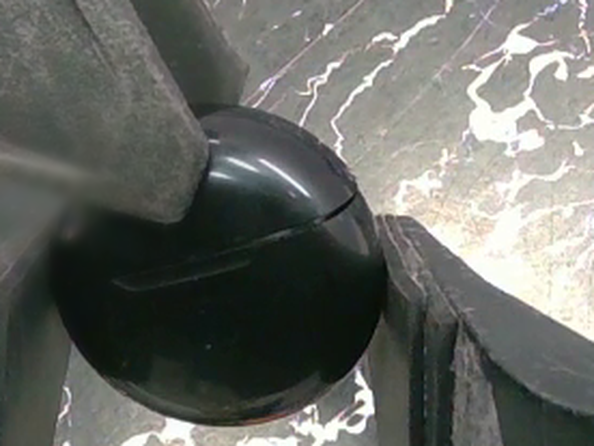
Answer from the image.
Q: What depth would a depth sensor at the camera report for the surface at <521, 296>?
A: around 277 millimeters
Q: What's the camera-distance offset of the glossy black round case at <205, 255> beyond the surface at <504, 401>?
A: around 38 millimeters
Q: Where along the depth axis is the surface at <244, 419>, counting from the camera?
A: around 128 millimeters
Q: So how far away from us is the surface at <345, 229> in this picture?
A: around 117 millimeters
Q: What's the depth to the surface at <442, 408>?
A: around 100 millimeters
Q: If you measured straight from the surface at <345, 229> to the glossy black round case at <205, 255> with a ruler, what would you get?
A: around 19 millimeters
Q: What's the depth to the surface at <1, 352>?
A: around 101 millimeters
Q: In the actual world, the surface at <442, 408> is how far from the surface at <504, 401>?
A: around 24 millimeters
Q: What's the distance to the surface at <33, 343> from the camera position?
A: around 117 millimeters
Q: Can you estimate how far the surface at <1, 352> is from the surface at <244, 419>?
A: around 40 millimeters
